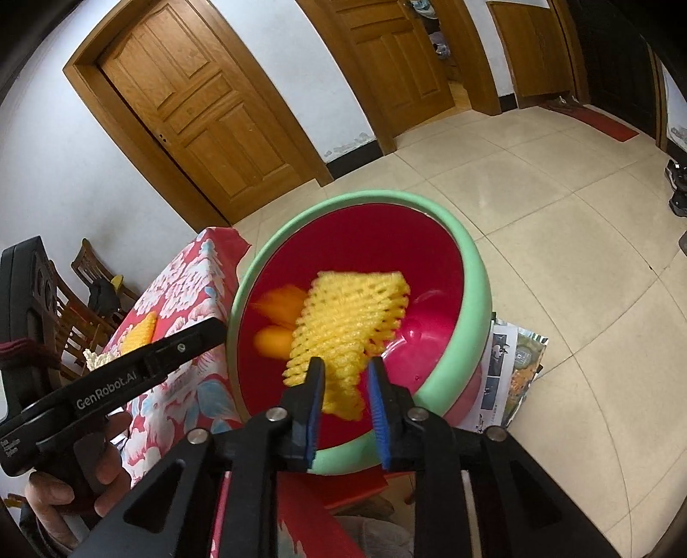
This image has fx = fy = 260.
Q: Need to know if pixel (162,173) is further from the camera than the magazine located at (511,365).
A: Yes
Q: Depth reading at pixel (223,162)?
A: 1.536m
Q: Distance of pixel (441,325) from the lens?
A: 0.369m
